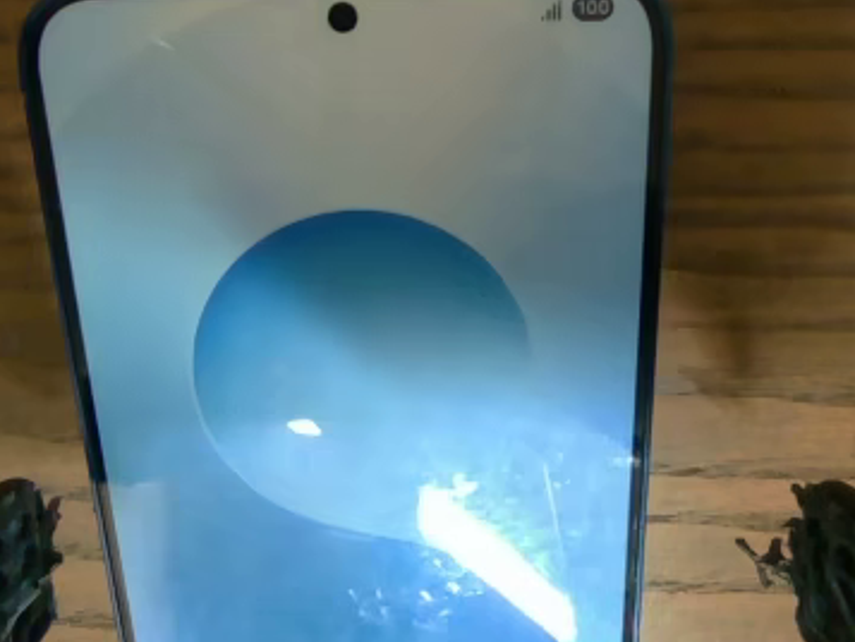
How far must you still advance to be level with the phone at (x=348, y=147)?
About 0.6 in
The phone at (x=348, y=147) - up or down from the gripper axis in the wrist image?
Up
